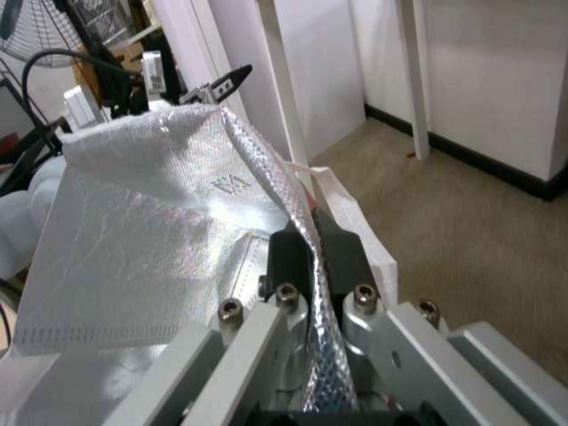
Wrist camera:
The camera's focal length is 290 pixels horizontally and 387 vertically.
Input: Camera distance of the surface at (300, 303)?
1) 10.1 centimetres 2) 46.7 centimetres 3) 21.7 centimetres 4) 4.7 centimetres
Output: 1
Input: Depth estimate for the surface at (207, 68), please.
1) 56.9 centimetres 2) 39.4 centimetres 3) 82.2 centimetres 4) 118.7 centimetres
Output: 4
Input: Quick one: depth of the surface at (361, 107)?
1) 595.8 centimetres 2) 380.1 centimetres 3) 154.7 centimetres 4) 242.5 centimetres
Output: 3
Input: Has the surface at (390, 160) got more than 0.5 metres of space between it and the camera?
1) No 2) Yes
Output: 2
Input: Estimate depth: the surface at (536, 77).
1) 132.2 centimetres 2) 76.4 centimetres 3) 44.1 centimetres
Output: 2
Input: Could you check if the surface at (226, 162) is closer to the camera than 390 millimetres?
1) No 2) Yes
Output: 2
